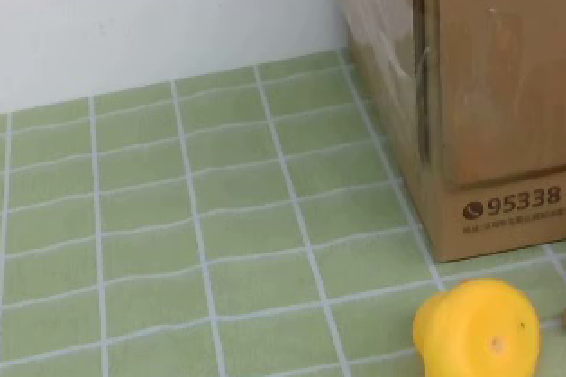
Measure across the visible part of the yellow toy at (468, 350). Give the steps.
Actual size ≈ 4.4 cm
Endpoints: (422, 363), (539, 332)
Apparent size = √((539 - 422)² + (363 - 332)²) = 121 px
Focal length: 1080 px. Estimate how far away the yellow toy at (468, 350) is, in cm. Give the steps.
Distance = focal length × actual size / apparent size = 1080 × 4.4 / 121 = 39.3 cm
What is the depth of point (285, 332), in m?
0.45
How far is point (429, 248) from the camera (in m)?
0.48
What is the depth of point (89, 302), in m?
0.49
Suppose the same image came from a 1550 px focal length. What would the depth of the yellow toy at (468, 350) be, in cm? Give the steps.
Distance = focal length × actual size / apparent size = 1550 × 4.4 / 121 = 56.4 cm
